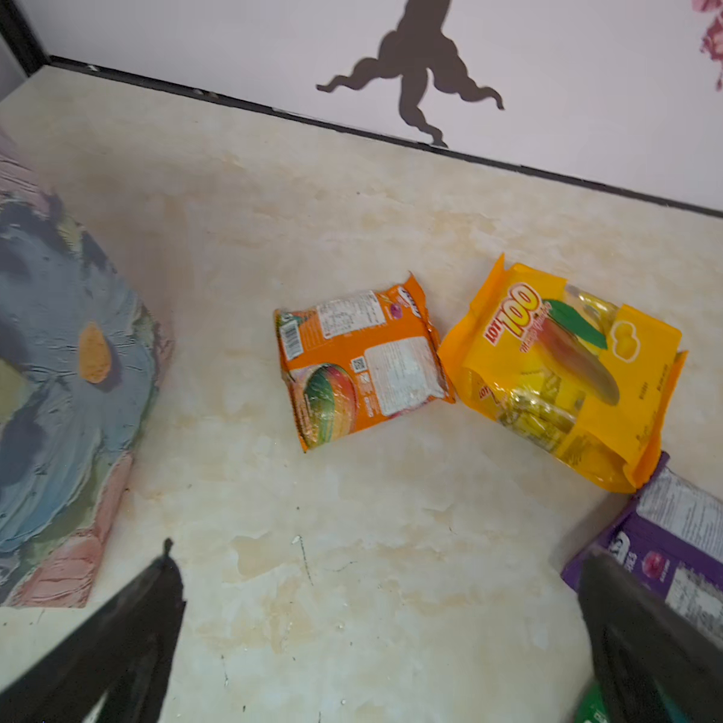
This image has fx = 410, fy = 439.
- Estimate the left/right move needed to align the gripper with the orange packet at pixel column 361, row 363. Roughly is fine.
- Left 0.01 meters
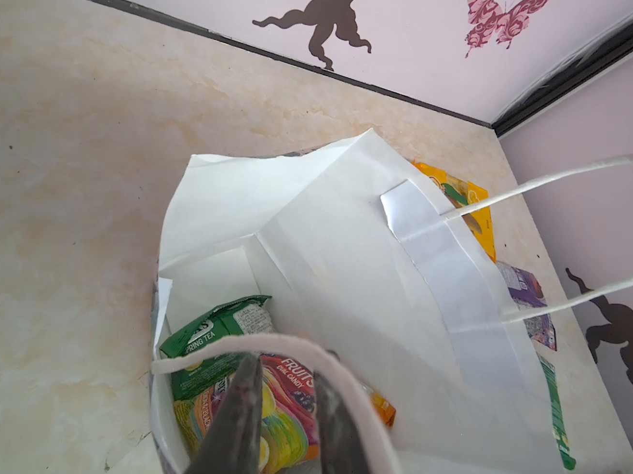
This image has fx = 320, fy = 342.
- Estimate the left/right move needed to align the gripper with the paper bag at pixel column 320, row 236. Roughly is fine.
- Right 0.03 meters
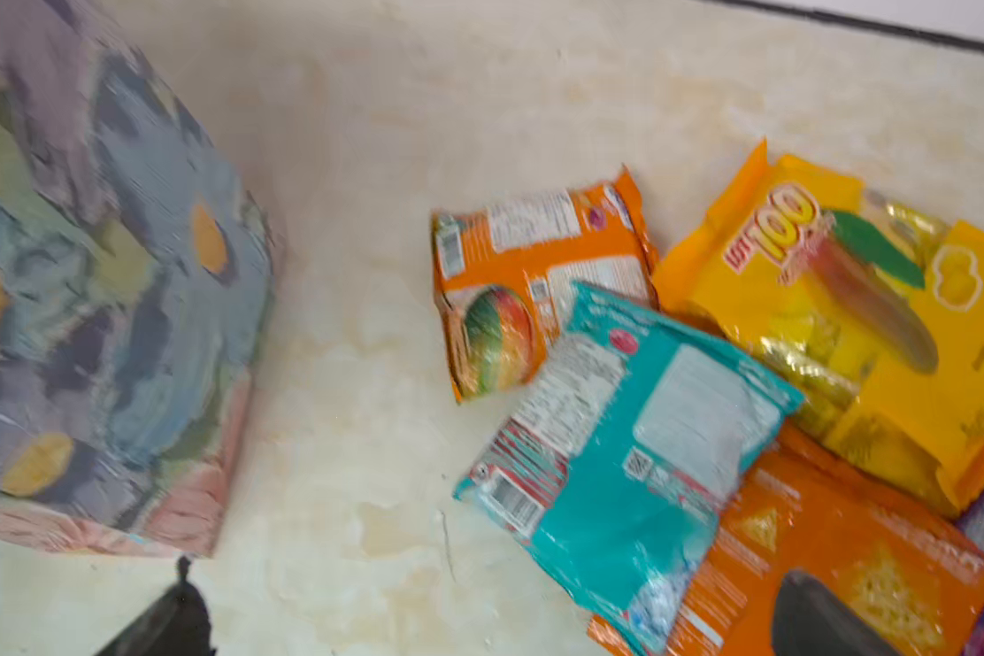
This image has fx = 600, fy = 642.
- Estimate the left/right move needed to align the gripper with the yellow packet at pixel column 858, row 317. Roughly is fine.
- Right 0.20 meters
